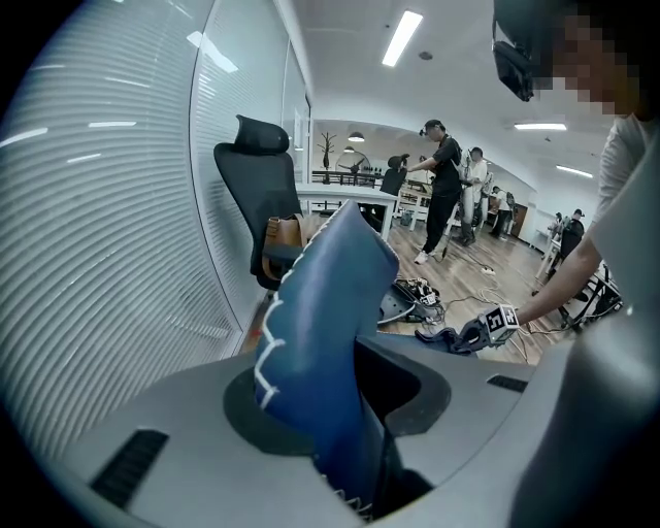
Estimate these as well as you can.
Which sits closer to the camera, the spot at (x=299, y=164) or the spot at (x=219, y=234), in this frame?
The closer one is the spot at (x=219, y=234).
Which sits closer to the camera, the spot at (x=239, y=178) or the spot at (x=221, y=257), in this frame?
The closer one is the spot at (x=239, y=178).
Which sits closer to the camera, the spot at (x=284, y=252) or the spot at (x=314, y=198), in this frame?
The closer one is the spot at (x=284, y=252).
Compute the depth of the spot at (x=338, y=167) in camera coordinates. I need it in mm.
Around 3026 mm.
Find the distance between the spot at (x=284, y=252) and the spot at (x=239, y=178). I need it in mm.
373 mm
